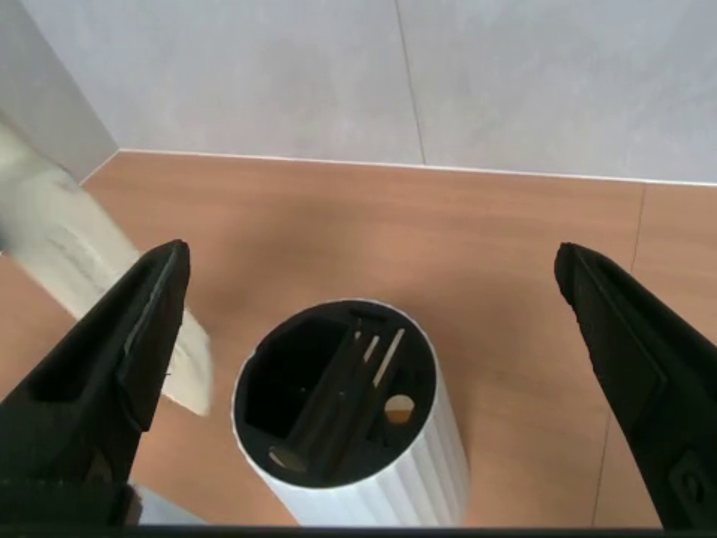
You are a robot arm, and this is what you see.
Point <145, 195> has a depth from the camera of 41.0 inches.
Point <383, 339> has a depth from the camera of 13.7 inches.
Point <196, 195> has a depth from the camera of 38.5 inches.
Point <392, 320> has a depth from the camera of 13.8 inches.
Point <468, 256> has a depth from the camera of 27.0 inches.
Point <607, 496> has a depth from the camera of 17.0 inches.
